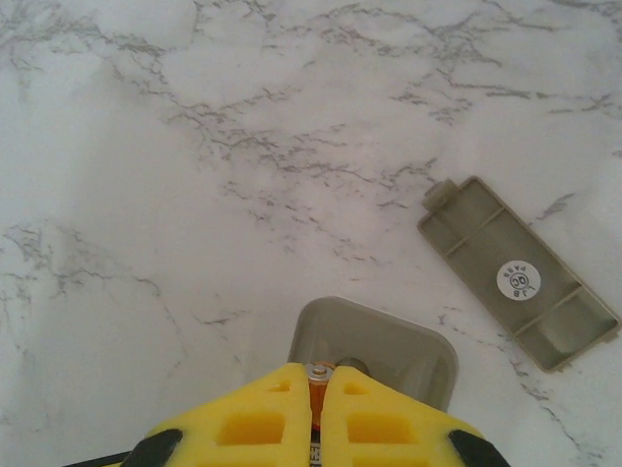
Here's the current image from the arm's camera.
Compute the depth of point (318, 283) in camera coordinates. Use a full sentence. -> The distance between the lens and point (318, 283) is 14.2 centimetres.
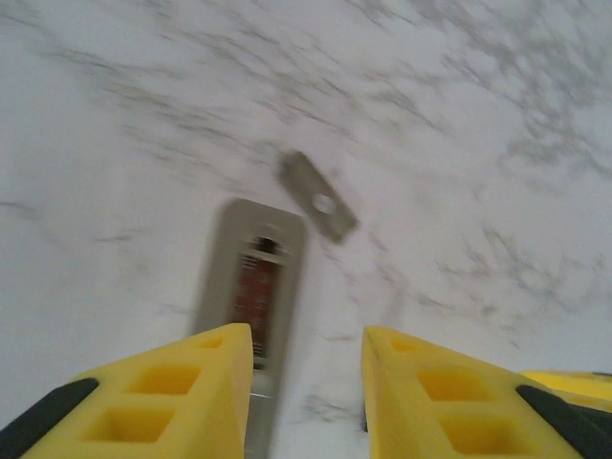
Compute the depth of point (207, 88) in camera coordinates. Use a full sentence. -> The distance between the lens and point (207, 88) is 20.7 centimetres.
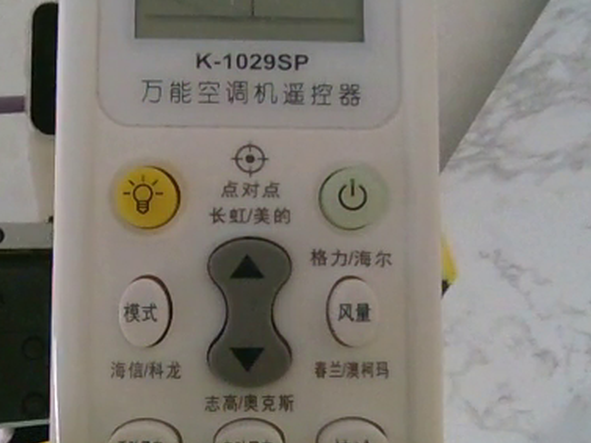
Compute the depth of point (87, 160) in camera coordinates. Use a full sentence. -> The distance between the lens and point (87, 160) is 7.6 centimetres.
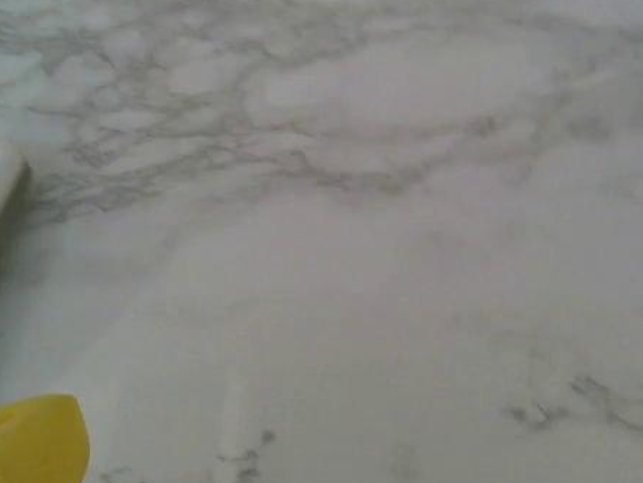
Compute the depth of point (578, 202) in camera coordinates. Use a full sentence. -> The distance between the lens and point (578, 202) is 18.5 centimetres.
